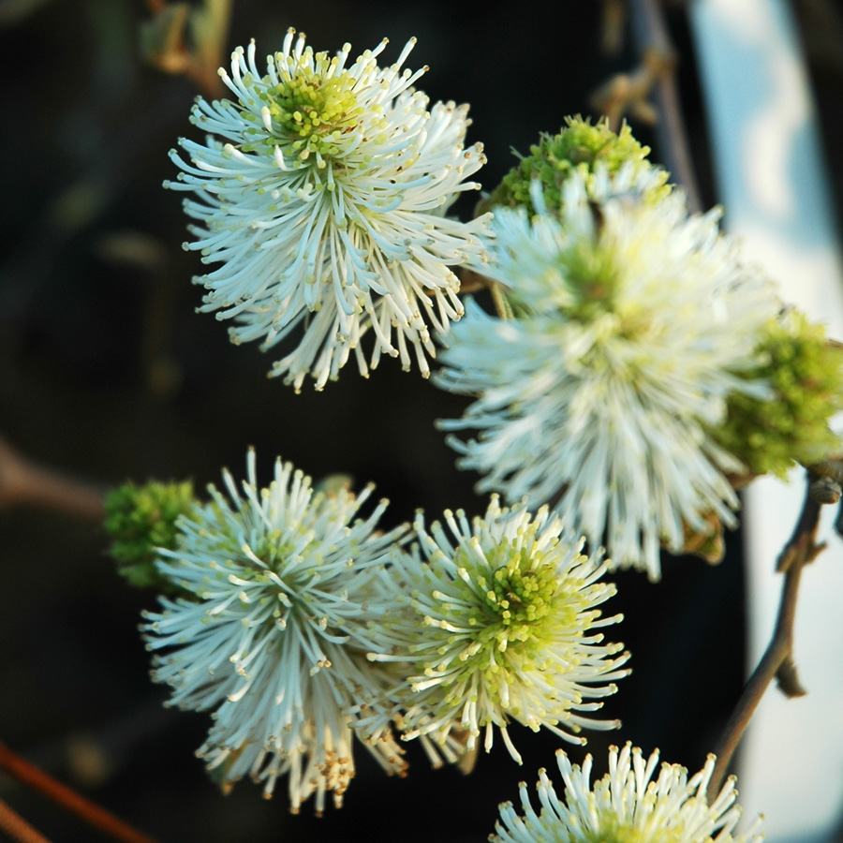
Prompt: How wide is the white bottlebrush flower near (612, 366) from the gripper's point of view?
Response: Around 3.2cm.

Prompt: Which has more distance from the camera: the curved branch near (778, 642) or the white bottlebrush flower near (612, 366)?
Response: The curved branch.

